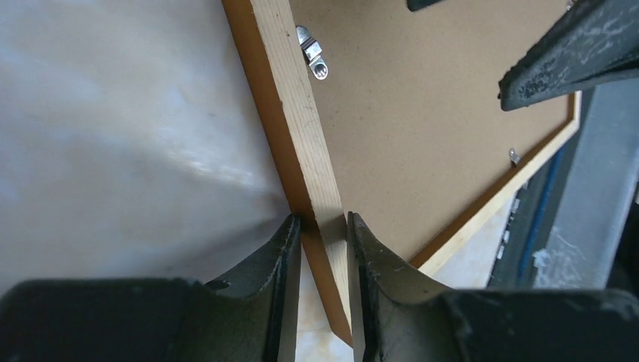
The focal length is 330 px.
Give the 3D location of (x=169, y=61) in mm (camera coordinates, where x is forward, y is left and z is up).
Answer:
(110, 53, 41)

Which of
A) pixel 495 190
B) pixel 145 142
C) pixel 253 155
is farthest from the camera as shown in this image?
pixel 495 190

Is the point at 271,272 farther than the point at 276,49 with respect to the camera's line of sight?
No

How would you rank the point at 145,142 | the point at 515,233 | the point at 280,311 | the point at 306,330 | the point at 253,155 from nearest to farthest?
1. the point at 280,311
2. the point at 145,142
3. the point at 253,155
4. the point at 306,330
5. the point at 515,233

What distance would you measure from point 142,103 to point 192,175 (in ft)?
0.10

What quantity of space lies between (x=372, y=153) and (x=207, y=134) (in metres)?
0.09

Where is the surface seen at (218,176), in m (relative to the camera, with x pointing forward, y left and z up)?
(0.128, 0.042, 0.002)

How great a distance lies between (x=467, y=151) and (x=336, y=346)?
15.5 centimetres

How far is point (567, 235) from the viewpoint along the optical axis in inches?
17.11

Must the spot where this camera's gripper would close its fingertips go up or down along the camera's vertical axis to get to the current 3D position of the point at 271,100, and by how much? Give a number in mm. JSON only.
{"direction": "up", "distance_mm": 49}

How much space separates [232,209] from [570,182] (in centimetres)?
44.2

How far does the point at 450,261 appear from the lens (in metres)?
0.26

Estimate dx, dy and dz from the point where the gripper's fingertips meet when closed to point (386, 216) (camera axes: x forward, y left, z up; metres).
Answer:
(0.037, -0.035, -0.001)

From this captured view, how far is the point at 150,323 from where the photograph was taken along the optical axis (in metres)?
0.03

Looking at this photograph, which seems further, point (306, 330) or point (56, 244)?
point (306, 330)

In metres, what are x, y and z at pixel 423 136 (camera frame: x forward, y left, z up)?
(0.196, -0.060, 0.027)

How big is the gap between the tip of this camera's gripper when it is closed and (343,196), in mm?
21

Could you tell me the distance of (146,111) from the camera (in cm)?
10.9

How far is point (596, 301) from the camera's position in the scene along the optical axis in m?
0.03

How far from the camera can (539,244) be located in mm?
374

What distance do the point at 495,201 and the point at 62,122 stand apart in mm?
259

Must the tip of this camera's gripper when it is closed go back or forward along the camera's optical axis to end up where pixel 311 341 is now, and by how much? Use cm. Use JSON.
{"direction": "forward", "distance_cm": 2.7}

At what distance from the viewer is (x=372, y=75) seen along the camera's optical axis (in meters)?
0.16

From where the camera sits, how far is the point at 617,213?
23.65 inches

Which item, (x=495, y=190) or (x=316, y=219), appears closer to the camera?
(x=316, y=219)

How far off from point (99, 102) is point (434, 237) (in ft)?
0.64

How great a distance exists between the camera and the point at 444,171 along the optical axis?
0.21 m
